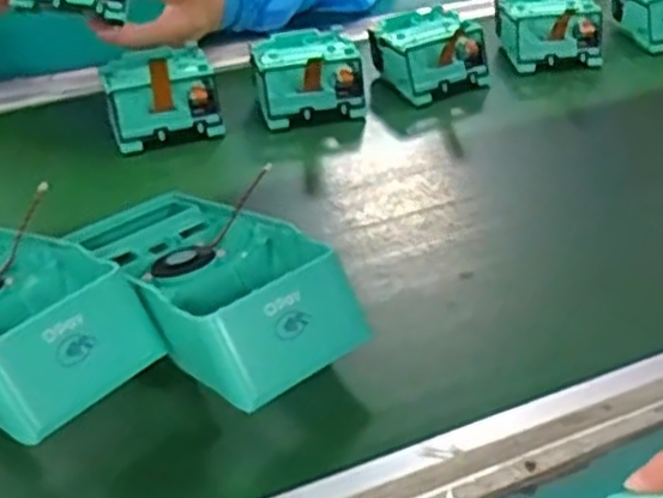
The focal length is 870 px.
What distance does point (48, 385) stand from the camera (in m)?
0.377

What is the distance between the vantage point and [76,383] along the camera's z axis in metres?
0.382

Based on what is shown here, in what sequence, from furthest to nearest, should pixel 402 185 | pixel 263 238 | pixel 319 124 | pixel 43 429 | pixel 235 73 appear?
pixel 235 73, pixel 319 124, pixel 402 185, pixel 263 238, pixel 43 429

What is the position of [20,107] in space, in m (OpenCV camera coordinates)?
(-0.230, -0.105, 0.652)

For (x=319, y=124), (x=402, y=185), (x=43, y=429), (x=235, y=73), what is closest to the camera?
(x=43, y=429)

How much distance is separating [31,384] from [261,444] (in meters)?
0.102

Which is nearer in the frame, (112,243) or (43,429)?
(43,429)

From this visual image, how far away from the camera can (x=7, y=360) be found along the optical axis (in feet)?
1.222

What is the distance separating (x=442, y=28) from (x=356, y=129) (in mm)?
113

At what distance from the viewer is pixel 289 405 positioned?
0.404 metres

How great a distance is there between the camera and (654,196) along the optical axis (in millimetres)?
578

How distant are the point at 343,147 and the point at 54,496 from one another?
1.016 ft

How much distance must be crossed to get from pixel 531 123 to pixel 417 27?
119mm

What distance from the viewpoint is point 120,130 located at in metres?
0.593

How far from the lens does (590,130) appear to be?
1.990 feet

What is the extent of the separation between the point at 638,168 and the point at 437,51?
174mm

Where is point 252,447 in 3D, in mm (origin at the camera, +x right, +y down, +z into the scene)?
(-35, 89, 393)

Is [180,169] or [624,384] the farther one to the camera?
[180,169]

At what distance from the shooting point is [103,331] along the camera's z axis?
0.396 m

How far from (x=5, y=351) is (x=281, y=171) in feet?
0.780

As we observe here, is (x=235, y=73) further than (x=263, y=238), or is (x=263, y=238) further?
(x=235, y=73)

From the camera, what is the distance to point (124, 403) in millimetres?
418

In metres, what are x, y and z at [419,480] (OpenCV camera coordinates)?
(0.037, 0.098, 0.366)
